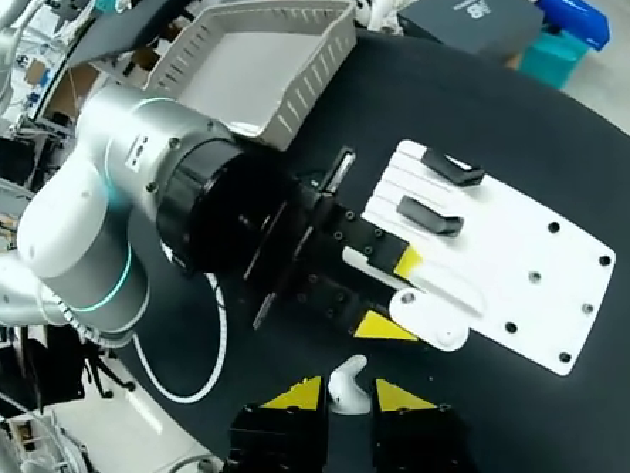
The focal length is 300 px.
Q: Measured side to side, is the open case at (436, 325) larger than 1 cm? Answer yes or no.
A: yes
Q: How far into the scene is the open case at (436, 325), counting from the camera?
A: Around 0.161 m.
